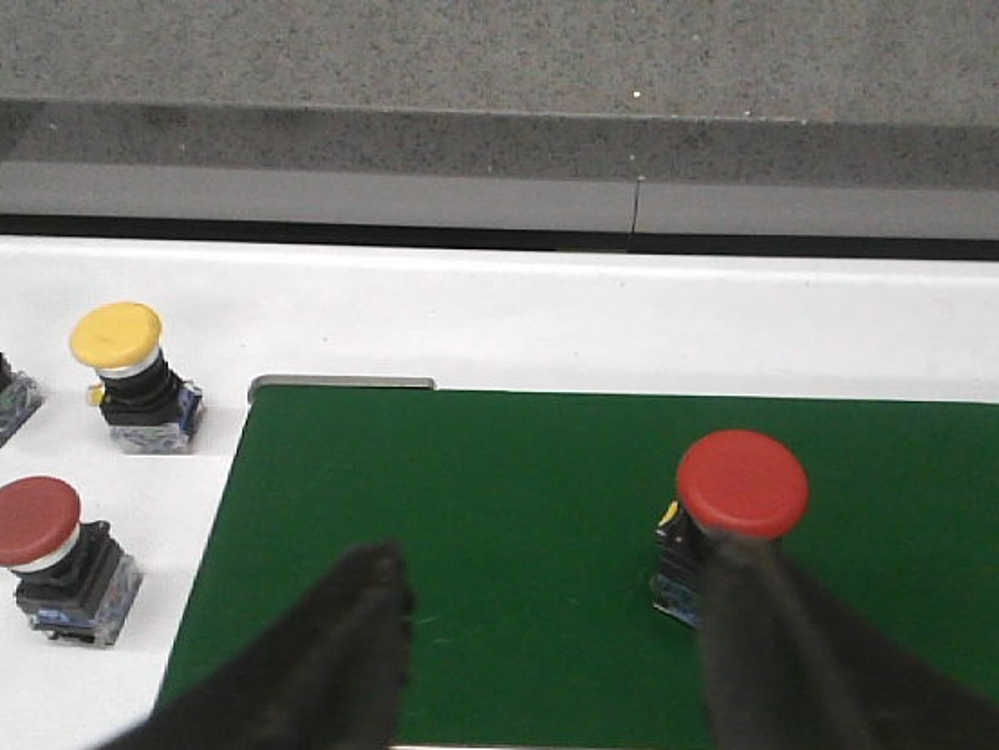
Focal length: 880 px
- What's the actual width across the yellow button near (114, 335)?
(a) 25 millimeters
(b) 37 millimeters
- (b)
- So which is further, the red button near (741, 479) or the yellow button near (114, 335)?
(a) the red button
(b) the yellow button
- (b)
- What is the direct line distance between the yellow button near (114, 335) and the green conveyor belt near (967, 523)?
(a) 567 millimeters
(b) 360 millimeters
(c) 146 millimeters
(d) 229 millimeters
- (b)
